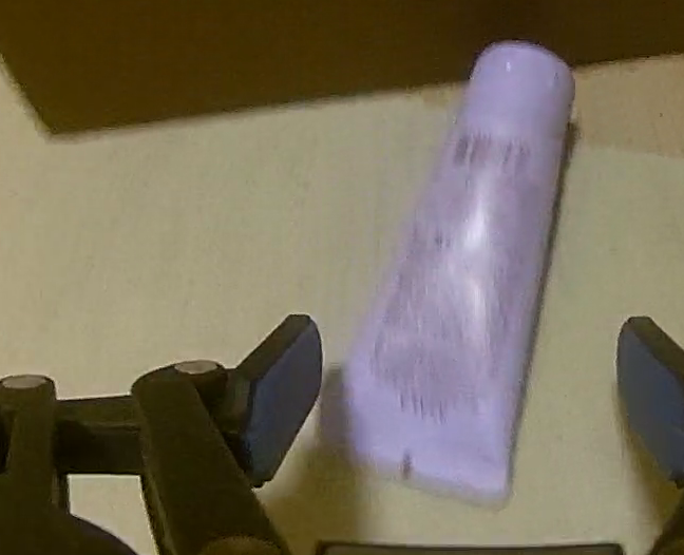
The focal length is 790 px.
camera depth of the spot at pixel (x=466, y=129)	19.0 cm
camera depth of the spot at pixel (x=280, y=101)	23.2 cm
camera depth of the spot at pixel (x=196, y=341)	20.0 cm
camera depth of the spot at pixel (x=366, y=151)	22.1 cm
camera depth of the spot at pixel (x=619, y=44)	21.6 cm
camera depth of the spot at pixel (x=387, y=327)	18.1 cm
